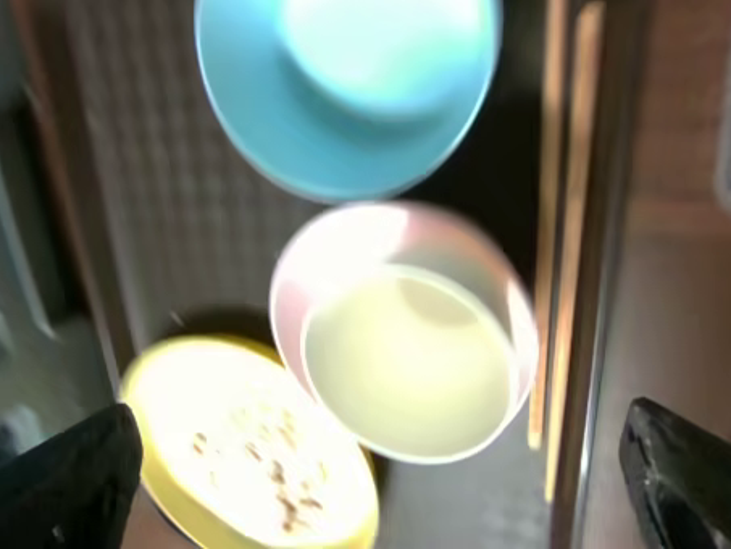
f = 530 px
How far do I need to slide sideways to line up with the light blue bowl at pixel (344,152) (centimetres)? 1.2 cm to the left
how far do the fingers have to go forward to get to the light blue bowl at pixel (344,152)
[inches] 6.4 in
